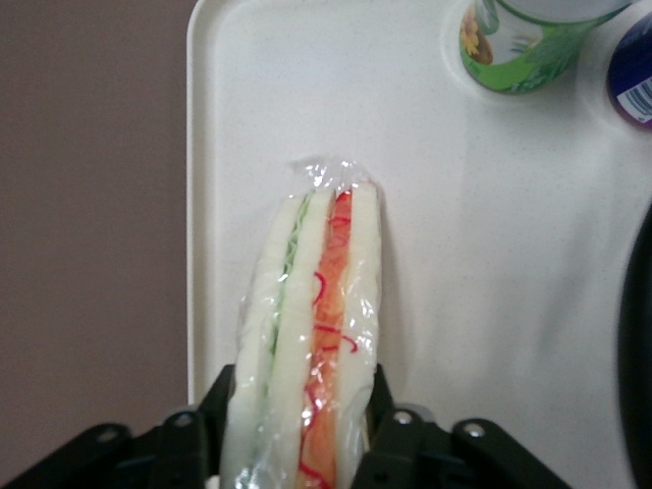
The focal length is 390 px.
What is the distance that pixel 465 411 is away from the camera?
0.19 metres

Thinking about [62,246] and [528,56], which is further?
[62,246]

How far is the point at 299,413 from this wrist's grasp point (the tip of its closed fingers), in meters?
0.03

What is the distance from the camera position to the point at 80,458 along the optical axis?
0.09 meters

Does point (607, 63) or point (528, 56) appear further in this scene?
point (607, 63)

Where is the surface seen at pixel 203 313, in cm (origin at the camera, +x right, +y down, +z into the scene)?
(-6.8, 3.6, 21.0)

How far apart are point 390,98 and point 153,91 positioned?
13.1 cm

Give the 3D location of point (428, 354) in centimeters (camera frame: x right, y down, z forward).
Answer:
(4.8, 5.3, 19.1)

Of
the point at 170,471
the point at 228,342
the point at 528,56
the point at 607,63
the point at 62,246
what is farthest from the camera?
the point at 62,246

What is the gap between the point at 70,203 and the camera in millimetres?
230

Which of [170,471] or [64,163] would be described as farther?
[64,163]

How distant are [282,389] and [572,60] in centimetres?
17.8

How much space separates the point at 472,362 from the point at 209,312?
0.14 meters

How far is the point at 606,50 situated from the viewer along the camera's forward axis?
170mm

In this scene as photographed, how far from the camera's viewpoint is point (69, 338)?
0.768ft

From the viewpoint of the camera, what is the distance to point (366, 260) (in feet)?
0.52

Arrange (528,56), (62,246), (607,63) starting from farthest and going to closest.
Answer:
1. (62,246)
2. (607,63)
3. (528,56)

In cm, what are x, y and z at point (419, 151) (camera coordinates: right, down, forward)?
(4.2, -4.5, 18.8)

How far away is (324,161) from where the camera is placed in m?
0.20

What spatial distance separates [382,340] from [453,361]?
35 millimetres

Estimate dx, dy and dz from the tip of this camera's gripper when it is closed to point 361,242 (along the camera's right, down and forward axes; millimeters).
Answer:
(23, -54, 10)

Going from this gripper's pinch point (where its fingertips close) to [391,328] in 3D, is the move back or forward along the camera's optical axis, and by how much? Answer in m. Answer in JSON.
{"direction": "forward", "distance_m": 0.039}

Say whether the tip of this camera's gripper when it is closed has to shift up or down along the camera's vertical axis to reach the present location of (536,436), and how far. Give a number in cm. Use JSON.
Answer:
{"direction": "down", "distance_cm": 3.6}

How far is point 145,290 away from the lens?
0.22 metres

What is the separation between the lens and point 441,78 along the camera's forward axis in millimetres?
185

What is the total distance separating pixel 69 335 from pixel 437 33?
264mm

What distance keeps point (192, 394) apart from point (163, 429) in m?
0.11
